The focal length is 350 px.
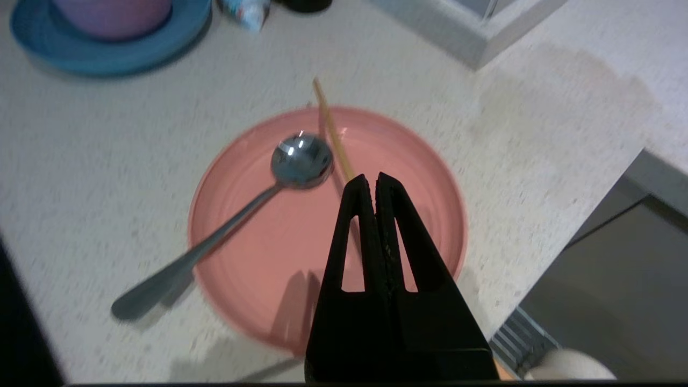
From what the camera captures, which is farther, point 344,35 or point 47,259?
point 344,35

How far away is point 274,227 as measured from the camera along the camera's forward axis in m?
0.272

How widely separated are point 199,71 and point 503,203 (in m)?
0.333

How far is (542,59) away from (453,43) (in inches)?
3.84

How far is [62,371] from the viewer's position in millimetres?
229

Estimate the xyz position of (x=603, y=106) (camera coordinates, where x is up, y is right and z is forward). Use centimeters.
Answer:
(8.8, 25.2, 33.3)

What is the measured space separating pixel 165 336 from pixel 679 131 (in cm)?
46.4

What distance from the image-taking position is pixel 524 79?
35.1cm

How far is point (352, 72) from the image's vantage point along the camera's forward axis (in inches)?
14.41

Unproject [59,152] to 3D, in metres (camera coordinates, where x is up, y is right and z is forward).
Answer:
(0.042, -0.266, 0.330)

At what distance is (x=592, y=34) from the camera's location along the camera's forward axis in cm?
39.0

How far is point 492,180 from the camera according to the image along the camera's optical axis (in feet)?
0.961

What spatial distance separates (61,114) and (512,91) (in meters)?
0.454

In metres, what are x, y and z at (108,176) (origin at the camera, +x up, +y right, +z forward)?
(0.020, -0.210, 0.315)

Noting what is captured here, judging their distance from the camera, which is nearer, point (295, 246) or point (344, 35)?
point (295, 246)

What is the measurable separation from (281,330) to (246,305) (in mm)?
29

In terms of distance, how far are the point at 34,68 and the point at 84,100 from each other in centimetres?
9.1

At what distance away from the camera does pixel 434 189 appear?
276mm

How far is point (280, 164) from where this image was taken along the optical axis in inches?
11.10

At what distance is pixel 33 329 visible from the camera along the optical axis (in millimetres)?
243
